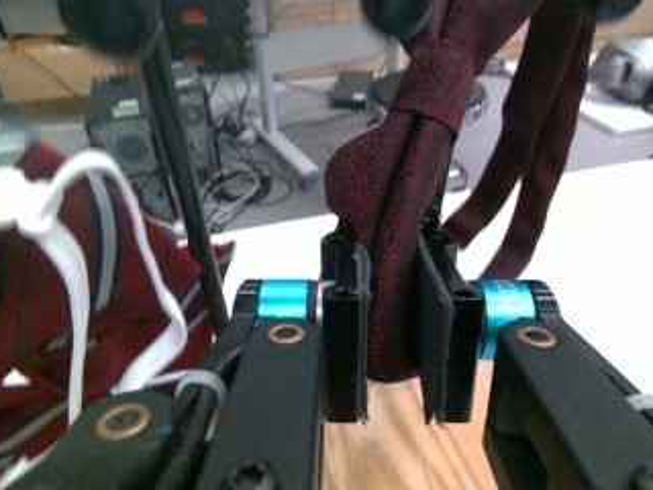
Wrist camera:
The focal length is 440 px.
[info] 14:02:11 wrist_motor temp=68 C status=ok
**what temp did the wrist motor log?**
68 c

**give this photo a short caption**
robot gripper holding a dark red tie

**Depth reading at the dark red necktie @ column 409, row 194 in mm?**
95

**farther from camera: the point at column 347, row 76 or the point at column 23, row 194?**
point at column 347, row 76

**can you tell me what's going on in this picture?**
a black robot gripper is holding a dark red necktie above a table, with striped red fabric on the left and computer gear and cables on the floor behind.

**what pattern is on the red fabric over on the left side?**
it has diagonal stripes in grey and dark tones.

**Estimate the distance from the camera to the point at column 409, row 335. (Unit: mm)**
96

